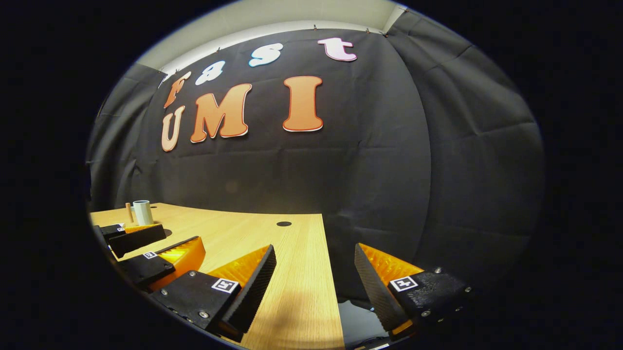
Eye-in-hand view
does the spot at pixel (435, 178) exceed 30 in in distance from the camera No.
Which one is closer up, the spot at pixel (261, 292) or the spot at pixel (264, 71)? The spot at pixel (261, 292).
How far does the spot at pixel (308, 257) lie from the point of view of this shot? About 11.9 in.
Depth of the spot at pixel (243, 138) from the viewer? About 24.0 in.
